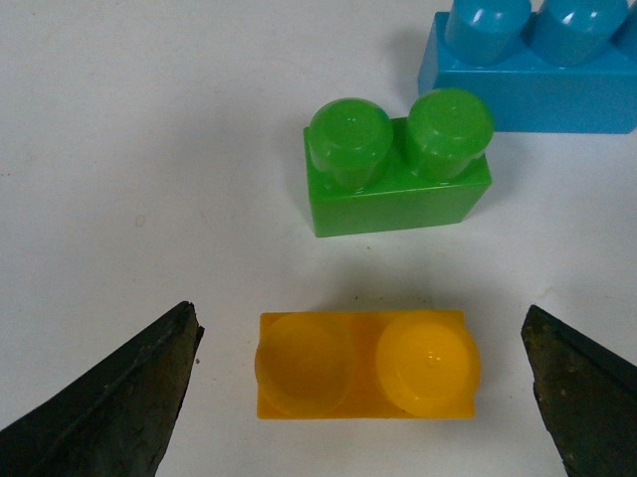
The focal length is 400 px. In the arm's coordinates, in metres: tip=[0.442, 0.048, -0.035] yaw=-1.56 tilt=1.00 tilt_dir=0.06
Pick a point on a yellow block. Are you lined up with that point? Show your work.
Yellow block: pixel (363, 367)
Where the gripper would land if lowered straight down: (356, 332)
Gap right in the picture ≈ 0.002 m
Gap up in the picture ≈ -0.010 m
Picture right, in the arm's axes = (cos(yaw), sin(yaw)) = (cos(-1.56), sin(-1.56)) = (0.011, -1.000)
Picture up, in the arm's axes = (-sin(yaw), cos(yaw)) = (1.000, 0.011)
Move = gap right × picture right + gap up × picture up = 0.002 × (0.011, -1.000) + (-0.010) × (1.000, 0.011) = (-0.010, -0.002) m
New position = tip + move = (0.442, 0.048) + (-0.010, -0.002) = (0.432, 0.046) m
Length of the move = √((-0.010)² + (-0.002)²) = 0.010 m
Lined up (within 0.02 m)? 0.010 < 0.02, so yes
